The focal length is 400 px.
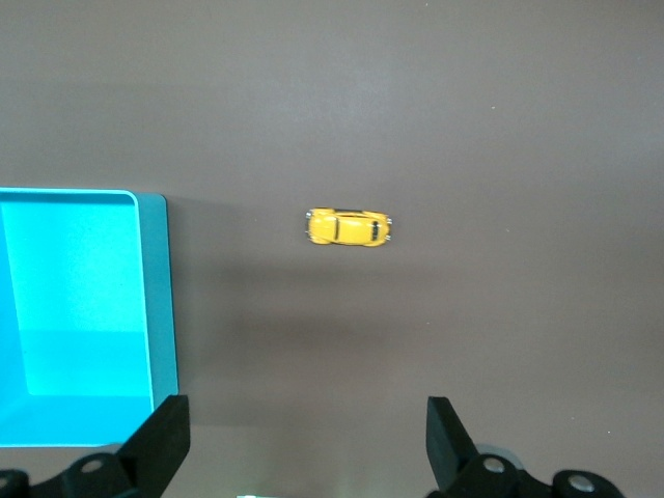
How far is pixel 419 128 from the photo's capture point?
52.6cm

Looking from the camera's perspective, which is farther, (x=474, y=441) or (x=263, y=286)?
(x=474, y=441)

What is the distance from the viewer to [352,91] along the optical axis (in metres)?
0.515

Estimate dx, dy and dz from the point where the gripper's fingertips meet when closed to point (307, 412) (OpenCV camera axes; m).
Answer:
(-0.032, 0.179, 0.445)

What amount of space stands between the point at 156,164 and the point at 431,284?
40.9 cm

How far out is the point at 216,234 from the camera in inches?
21.67

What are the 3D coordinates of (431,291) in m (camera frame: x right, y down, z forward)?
(0.136, 0.053, 0.573)

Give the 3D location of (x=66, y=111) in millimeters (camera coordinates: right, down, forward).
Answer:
(-346, -183, 513)

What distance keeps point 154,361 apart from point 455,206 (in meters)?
0.437

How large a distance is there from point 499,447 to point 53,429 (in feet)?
2.101

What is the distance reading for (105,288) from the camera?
1.841 ft

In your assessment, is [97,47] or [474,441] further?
[474,441]

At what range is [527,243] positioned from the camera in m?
0.560

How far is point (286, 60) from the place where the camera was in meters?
0.506

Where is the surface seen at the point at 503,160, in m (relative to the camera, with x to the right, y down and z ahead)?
(0.226, -0.125, 0.536)

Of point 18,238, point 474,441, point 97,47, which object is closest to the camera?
point 97,47

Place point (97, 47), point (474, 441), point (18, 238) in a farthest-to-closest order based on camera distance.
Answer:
point (474, 441) > point (18, 238) > point (97, 47)

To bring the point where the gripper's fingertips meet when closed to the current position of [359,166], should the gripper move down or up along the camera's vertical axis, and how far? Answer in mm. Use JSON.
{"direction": "up", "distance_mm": 178}

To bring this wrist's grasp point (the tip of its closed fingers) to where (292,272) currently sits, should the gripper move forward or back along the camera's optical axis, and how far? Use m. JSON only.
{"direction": "forward", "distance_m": 0.400}

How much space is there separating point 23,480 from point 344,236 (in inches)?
17.47

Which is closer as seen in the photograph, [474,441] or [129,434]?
[129,434]

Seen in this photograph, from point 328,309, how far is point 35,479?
0.533m

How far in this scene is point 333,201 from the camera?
21.45 inches

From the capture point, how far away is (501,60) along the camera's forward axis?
510 millimetres

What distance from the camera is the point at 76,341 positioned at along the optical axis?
573 millimetres

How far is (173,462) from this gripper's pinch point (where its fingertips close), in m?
0.054

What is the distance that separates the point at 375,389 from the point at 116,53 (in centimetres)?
57.4
